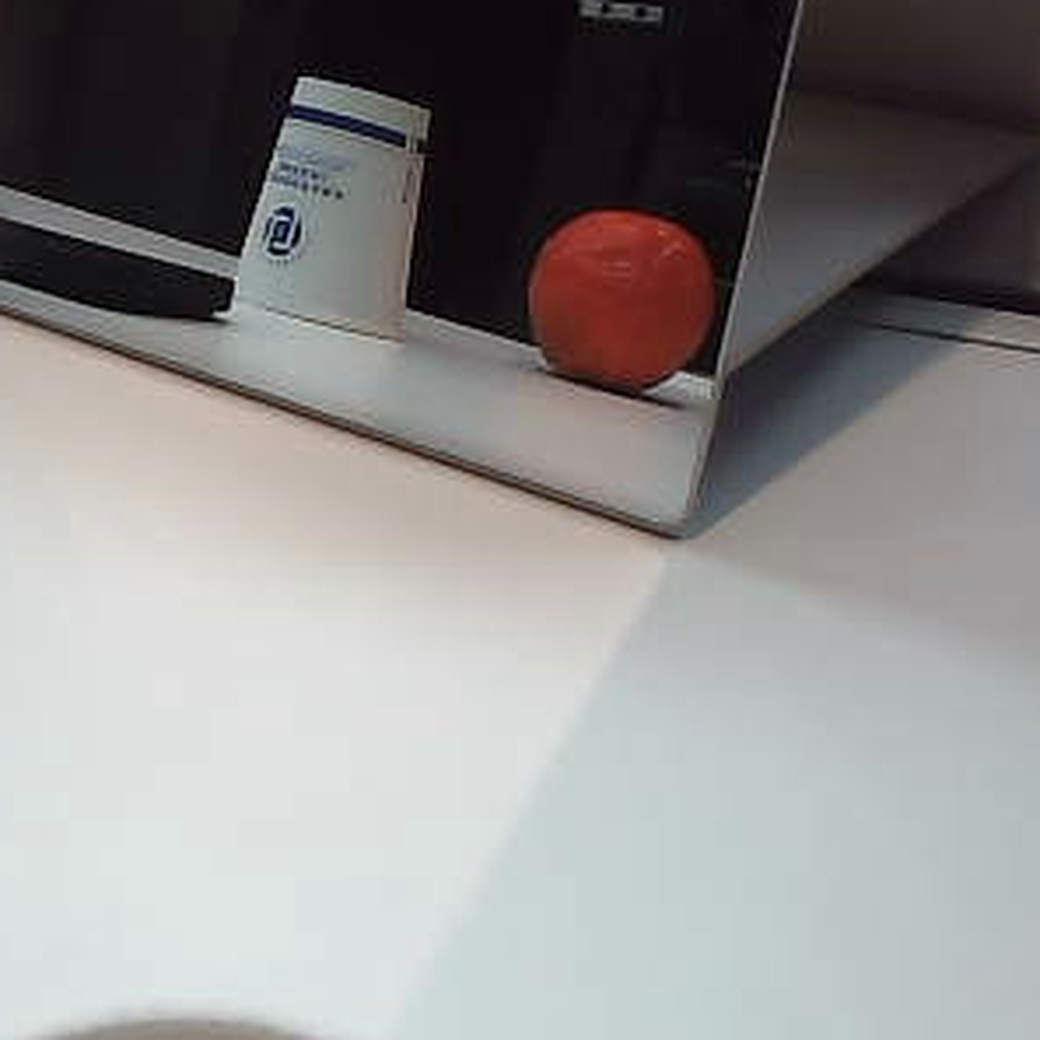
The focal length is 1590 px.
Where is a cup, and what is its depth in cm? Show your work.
Position in the image: (337, 208)
Opposite edges: (315, 320), (372, 93)
Size in the image = sqrt((372 - 315)**2 + (320 - 93)**2) = 234 px
Real size ~ 4.4 cm
Distance = focal length * real size / size in the image = 1590 * 4.4 / 234 = 29.9 cm
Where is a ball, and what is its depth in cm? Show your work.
Position in the image: (625, 278)
Opposite edges: (530, 301), (712, 301)
Size in the image = 712 - 530 = 182 px
Real size ~ 3.4 cm
Distance = focal length * real size / size in the image = 1590 * 3.4 / 182 = 29.7 cm
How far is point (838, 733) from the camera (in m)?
0.25
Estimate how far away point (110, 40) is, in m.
0.33
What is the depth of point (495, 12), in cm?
28.2
